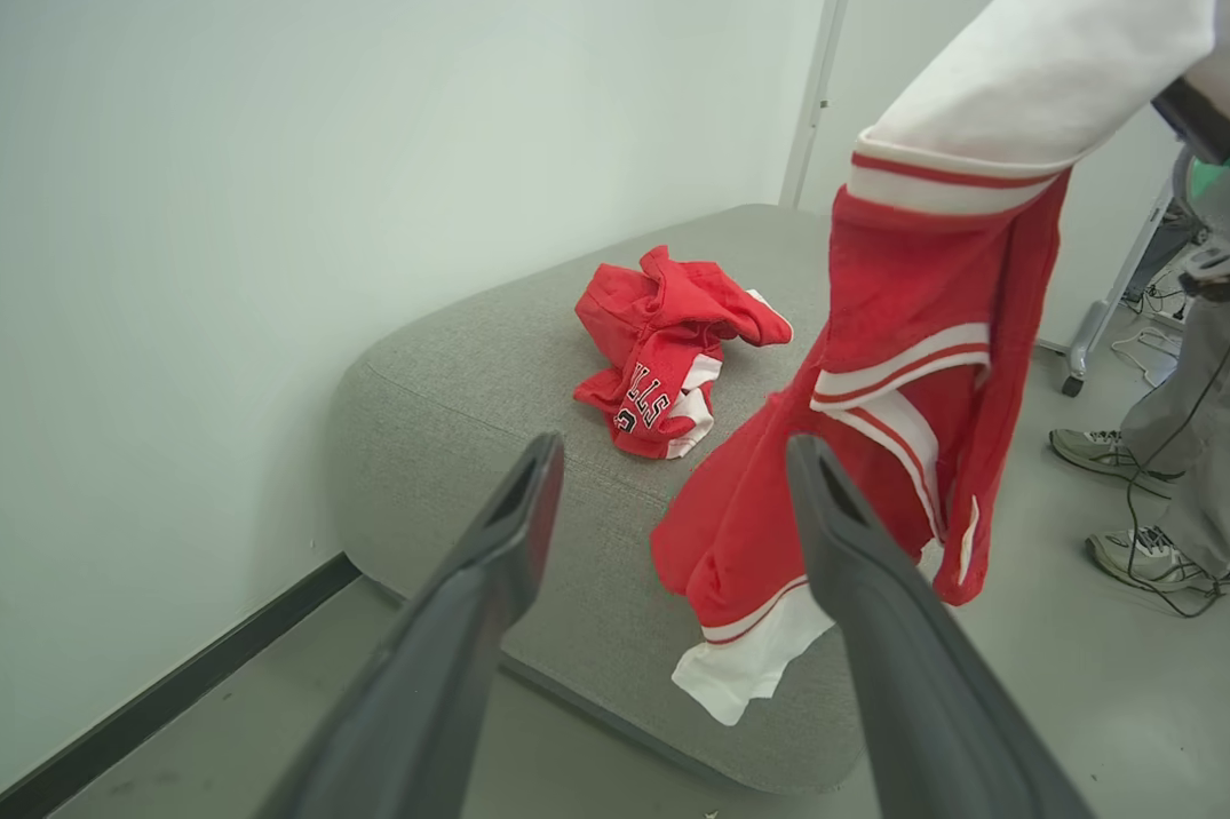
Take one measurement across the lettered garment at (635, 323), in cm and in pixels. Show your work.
Physical span ≈ 13.4 cm
Edges: (590, 283), (711, 392)
Apparent span = √((711 − 590)² + (392 − 283)²) = 163 px
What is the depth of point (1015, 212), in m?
0.16
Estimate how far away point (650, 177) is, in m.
0.93
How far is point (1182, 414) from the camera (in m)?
1.03
